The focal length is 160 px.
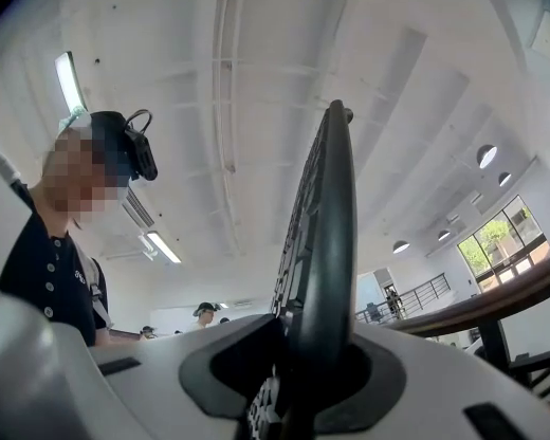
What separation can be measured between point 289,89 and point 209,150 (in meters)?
1.399

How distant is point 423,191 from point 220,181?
5.370 meters

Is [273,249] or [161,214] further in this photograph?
[273,249]

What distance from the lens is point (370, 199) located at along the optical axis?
3.694 meters

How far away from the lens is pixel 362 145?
8.778 feet

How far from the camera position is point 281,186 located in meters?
3.094

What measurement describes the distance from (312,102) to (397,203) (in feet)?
12.191

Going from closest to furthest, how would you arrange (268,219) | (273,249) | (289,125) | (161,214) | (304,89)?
(304,89)
(289,125)
(161,214)
(268,219)
(273,249)

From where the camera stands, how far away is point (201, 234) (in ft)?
11.583

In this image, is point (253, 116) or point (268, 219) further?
point (268, 219)

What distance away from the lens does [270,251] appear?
4.702 metres

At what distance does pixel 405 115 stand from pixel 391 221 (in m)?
3.347

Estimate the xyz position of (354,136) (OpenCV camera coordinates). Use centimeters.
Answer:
(139.8, -153.8, 254.1)

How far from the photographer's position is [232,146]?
2.311 metres

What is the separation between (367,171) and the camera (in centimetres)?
309.3

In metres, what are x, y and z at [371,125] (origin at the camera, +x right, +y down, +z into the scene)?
(1.677, -1.754, 2.381)

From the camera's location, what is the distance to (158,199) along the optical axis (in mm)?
2602
